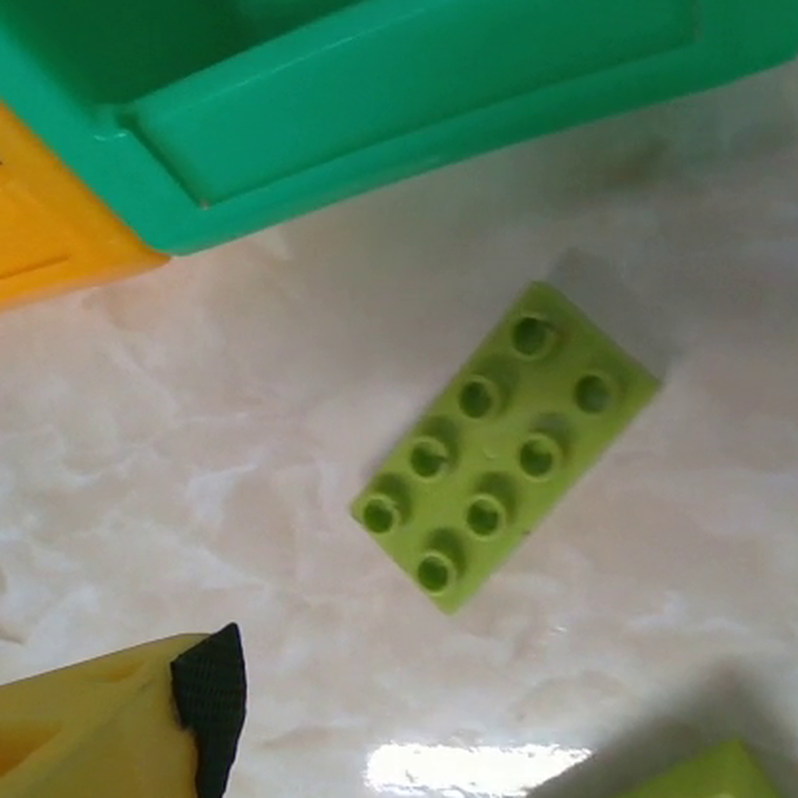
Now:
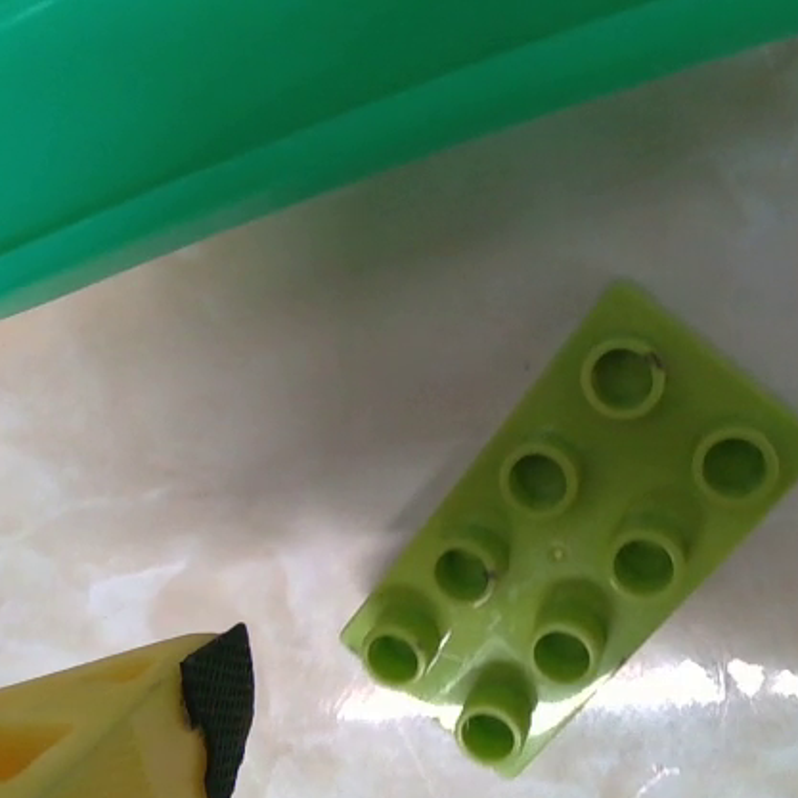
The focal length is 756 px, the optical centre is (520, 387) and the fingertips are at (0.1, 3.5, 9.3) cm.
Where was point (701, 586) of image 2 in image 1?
[577, 483]
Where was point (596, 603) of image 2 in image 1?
[508, 486]
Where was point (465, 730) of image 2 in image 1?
[419, 567]
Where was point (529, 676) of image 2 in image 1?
[463, 536]
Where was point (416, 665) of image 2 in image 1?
[392, 519]
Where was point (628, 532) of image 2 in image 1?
[528, 436]
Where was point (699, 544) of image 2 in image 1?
[572, 447]
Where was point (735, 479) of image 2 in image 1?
[594, 401]
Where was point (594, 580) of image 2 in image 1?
[507, 471]
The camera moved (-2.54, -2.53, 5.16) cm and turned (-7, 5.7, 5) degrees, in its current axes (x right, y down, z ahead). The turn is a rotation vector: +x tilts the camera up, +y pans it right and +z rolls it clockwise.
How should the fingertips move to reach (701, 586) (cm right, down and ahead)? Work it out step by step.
In image 1: (577, 483)
Lens distortion: small
Corrected for the turn = (577, 483) rotated by (7, -5.7, -5) degrees = (506, 388)
Shift in y = 388 - 586 = -198 px
Pixels from centre = 388 - 387 = 1 px
Depth = (focal length × move down - pixels from centre × move ahead) / shift = (756 × (-2.53) - 1 × 5.16) / (-198) = (-1912.68 - 5.16) / (-198) = -1917.84 / (-198) = 9.7 cm
Right of the camera = (x - centre x) × depth / focal length = (701 - 520) × 9.7 / 756 = 2.3 cm
Down from the camera = (y - centre y) × depth / focal length = (586 - 387) × 9.7 / 756 = 2.6 cm
Offset = (right, down, depth) - fingertips = (2.3, 2.6, 9.7) - (0.1, 3.5, 9.3) = (2.2, -0.9, 0.4) cm
Would the fingertips close on that exact spot? maybe
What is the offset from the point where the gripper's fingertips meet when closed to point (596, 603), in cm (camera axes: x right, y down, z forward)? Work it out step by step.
In image 1: (508, 486)
Lens distortion: small
Corrected for the turn = (508, 486) rotated by (7, -5.7, -5) degrees = (437, 397)
Shift in y = 397 - 603 = -206 px
Pixels from centre = 397 - 387 = 10 px
Depth = (focal length × move down - pixels from centre × move ahead) / shift = (756 × (-2.53) - 10 × 5.16) / (-206) = (-1912.68 - 51.6) / (-206) = -1964.28 / (-206) = 9.5 cm
Right of the camera = (x - centre x) × depth / focal length = (596 - 520) × 9.5 / 756 = 1.0 cm
Down from the camera = (y - centre y) × depth / focal length = (603 - 387) × 9.5 / 756 = 2.7 cm
Offset = (right, down, depth) - fingertips = (1.0, 2.7, 9.5) - (0.1, 3.5, 9.3) = (0.9, -0.8, 0.2) cm
Would the fingertips close on that exact spot? maybe
